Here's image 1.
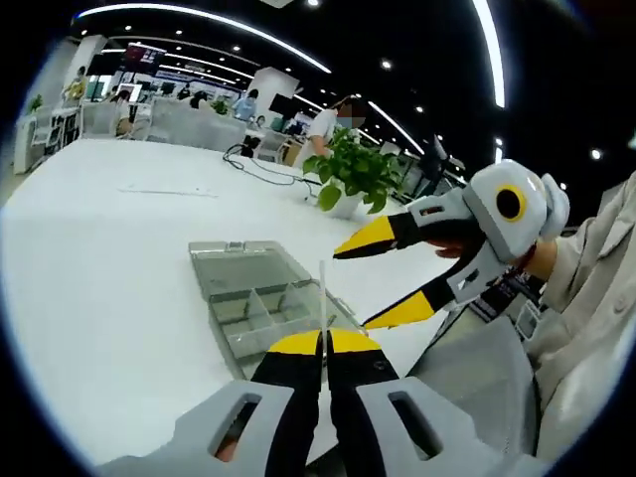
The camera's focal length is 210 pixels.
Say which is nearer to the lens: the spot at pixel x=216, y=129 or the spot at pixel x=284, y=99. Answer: the spot at pixel x=216, y=129
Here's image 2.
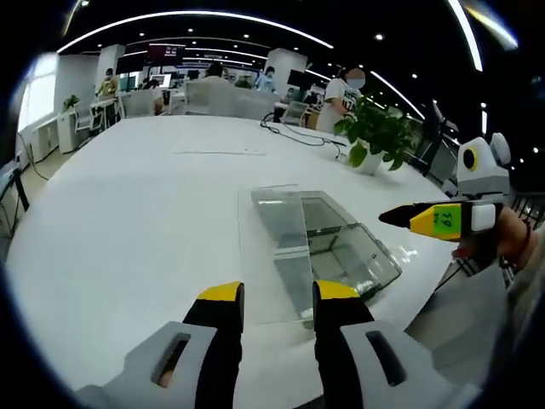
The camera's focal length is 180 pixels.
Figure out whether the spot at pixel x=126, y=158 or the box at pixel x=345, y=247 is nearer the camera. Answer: the box at pixel x=345, y=247
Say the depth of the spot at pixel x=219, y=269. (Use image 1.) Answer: about 0.26 m
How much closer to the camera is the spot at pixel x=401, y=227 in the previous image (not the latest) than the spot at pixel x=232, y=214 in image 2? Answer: 0.15 m
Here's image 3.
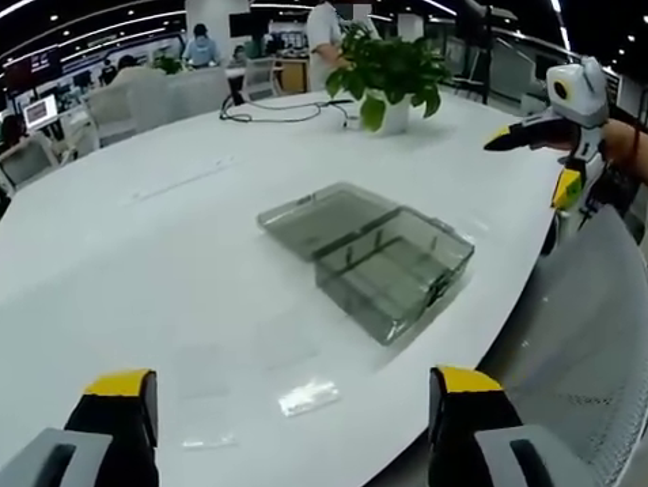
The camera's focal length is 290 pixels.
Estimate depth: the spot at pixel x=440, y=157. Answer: about 0.66 m
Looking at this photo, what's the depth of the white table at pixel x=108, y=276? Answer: about 0.31 m
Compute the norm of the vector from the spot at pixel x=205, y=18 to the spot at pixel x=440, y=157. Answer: about 5.40 m
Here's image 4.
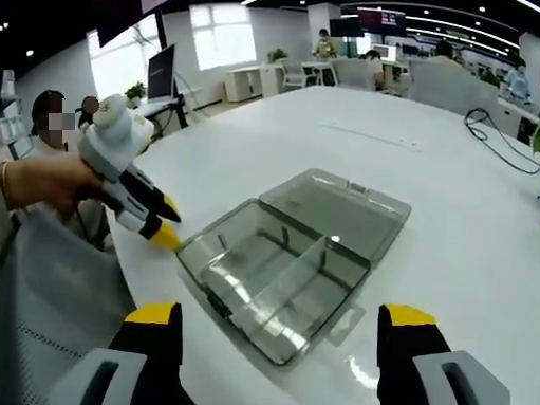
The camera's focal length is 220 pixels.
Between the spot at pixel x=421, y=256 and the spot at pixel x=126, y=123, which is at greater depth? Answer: the spot at pixel x=421, y=256
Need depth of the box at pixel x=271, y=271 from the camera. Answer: about 0.24 m
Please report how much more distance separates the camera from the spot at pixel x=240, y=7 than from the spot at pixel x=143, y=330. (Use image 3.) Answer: about 3.47 m
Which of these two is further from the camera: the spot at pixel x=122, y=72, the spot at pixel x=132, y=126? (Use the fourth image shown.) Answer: the spot at pixel x=122, y=72
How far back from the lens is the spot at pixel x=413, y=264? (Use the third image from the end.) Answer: about 0.29 m
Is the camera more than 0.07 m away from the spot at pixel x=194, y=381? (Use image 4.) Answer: yes
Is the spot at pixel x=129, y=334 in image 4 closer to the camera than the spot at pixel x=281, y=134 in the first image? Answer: yes
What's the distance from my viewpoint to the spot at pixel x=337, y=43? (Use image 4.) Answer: about 3.04 m
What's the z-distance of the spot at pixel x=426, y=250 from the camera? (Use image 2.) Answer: about 0.35 m
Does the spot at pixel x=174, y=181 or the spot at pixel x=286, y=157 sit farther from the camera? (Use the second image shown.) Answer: the spot at pixel x=286, y=157
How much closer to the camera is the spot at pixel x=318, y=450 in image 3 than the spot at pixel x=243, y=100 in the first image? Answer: 2.81 m
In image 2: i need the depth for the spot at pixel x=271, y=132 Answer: about 0.84 m
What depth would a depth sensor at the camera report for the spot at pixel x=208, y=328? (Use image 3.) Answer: about 0.27 m
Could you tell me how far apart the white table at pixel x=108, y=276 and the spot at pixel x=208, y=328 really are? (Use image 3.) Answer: about 0.19 m
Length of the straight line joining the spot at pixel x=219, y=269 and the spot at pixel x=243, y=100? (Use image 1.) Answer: about 3.93 m
